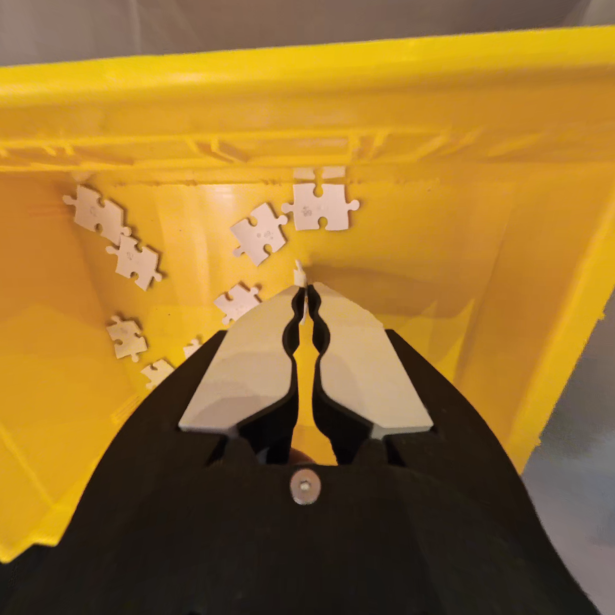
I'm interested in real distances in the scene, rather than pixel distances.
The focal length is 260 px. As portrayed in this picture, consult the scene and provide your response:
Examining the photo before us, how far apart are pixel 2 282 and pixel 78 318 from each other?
0.045 m

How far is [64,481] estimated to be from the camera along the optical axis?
0.572 ft

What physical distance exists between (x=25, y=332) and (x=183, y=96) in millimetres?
177

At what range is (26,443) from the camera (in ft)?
0.498

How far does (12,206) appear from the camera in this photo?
136 mm

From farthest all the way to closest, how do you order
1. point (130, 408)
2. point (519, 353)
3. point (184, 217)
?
point (130, 408), point (184, 217), point (519, 353)

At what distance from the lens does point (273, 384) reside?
7.4 cm

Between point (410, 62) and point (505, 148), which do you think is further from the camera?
point (505, 148)

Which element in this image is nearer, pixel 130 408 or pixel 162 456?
pixel 162 456

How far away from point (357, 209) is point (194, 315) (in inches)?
5.15

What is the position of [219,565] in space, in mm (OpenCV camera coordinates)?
(-14, 40, 40)

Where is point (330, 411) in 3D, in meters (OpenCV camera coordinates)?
(0.006, 0.028, 0.068)

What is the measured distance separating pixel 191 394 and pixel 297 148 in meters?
0.078

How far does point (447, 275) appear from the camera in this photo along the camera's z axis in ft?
0.505

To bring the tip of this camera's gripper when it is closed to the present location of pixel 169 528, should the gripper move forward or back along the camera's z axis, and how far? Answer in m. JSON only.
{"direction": "back", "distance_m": 0.099}

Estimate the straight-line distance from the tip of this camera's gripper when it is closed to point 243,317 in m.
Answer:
0.051

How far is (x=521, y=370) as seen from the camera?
0.129 meters

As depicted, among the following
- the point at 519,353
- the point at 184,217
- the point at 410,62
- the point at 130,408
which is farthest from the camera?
the point at 130,408

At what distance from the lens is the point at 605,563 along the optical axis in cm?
24.9

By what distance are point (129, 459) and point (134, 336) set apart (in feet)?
0.547

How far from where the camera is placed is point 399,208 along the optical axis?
0.142 meters

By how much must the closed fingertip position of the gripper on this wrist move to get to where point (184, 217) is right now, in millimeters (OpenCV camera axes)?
(-75, -45, 14)

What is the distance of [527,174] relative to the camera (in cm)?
12.5

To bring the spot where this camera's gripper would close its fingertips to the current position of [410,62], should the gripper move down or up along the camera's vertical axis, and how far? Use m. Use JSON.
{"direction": "up", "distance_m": 0.030}

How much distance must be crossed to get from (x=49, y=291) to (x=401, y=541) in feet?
0.704

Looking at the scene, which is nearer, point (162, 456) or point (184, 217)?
point (162, 456)

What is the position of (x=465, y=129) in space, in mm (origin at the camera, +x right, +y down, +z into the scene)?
(40, -45, 65)
